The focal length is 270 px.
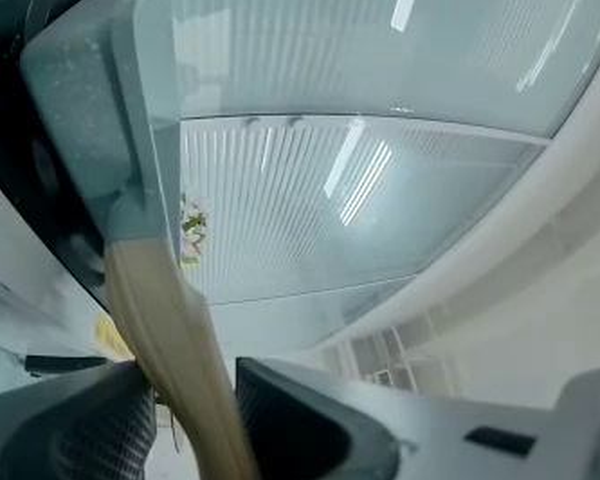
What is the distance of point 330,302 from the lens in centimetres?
192.2

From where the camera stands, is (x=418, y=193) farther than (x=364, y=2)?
Yes

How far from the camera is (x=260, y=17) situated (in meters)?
0.390

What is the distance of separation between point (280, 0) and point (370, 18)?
0.185 meters

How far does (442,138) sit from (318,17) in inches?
22.51

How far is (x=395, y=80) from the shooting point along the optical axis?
23.59 inches

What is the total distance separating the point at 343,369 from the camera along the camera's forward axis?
3.552 metres

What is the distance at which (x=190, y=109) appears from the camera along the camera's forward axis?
1.584ft

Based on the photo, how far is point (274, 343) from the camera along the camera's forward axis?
110.36 inches

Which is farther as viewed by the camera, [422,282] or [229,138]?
[422,282]

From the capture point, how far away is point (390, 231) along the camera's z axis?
1.265 metres

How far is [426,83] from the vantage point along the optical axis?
63.3cm

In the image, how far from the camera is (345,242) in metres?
1.209

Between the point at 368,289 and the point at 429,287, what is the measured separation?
30.13 inches

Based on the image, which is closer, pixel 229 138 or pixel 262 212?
pixel 229 138

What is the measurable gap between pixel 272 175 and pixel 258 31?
374mm

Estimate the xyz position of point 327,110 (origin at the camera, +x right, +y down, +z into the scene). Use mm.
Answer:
(74, -291, 610)

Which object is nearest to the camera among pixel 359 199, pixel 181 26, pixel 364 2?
pixel 181 26

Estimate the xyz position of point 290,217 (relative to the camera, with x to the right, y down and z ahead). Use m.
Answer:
(-0.028, -0.075, 0.925)

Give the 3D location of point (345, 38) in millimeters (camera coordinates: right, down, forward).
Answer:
(113, -382, 478)

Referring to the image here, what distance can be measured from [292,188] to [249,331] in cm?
159.0

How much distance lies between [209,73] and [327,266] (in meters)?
1.072

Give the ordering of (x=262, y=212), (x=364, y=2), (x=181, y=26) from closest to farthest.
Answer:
1. (x=181, y=26)
2. (x=364, y=2)
3. (x=262, y=212)
